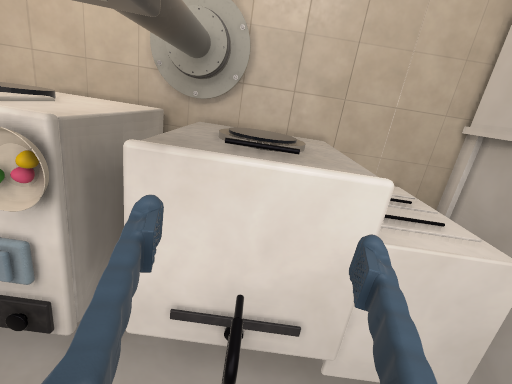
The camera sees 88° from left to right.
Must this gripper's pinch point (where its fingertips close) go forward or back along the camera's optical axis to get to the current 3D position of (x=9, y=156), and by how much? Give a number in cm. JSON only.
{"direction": "forward", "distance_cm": 57.3}

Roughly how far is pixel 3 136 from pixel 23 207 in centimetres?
19.9

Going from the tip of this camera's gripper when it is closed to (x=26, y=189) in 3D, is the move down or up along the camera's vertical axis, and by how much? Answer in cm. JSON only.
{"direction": "up", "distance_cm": 3.6}

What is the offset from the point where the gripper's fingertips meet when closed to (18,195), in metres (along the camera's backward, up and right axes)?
(-0.600, 0.019, -0.696)

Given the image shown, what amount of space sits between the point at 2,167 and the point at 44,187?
168 millimetres

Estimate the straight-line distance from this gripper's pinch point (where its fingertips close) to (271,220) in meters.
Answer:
0.640

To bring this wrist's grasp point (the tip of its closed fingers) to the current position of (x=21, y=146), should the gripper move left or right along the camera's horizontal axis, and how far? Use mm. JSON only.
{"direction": "left", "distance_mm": 655}

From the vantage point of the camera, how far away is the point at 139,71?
1515mm

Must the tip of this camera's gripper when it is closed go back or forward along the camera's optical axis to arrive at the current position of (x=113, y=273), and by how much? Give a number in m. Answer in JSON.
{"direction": "back", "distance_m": 0.074}

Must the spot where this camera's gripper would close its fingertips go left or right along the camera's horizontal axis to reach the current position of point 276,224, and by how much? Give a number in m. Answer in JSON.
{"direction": "right", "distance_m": 0.061}

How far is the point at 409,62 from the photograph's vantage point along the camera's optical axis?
1466 millimetres

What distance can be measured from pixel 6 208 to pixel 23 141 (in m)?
0.198

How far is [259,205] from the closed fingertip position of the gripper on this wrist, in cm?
62.1

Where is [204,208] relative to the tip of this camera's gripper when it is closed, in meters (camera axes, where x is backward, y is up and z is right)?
(-0.629, -0.021, -0.158)

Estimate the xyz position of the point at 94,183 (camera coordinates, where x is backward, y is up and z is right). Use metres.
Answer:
(-0.986, 0.032, -0.601)

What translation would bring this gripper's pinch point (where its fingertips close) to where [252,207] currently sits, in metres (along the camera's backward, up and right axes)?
(-0.624, -0.018, -0.013)

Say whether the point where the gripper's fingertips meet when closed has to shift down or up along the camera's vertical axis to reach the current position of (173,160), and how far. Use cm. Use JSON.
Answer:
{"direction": "up", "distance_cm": 11.9}

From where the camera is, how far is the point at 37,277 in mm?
889

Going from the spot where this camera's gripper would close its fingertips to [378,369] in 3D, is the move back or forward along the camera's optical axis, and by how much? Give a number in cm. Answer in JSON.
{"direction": "back", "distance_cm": 7.1}

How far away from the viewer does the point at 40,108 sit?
862mm
